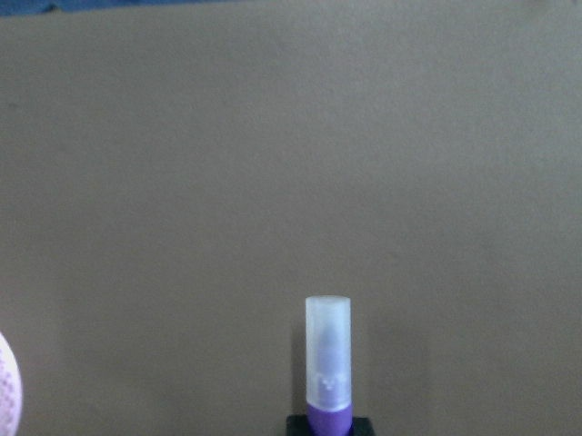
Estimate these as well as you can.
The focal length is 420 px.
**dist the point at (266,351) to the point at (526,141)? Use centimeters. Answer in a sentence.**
Taking depth into account, the point at (266,351) and the point at (526,141) are 13.7 centimeters apart.

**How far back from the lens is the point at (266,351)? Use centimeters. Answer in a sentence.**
From the viewpoint of this photo, the point at (266,351) is 17.1 centimeters away.

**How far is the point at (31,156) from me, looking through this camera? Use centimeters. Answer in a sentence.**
The point at (31,156) lies at roughly 17.4 centimeters from the camera.

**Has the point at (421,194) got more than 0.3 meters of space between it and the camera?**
no

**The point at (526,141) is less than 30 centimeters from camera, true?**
yes

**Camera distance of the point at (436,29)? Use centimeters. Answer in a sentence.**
The camera is separated from the point at (436,29) by 17.6 centimeters.

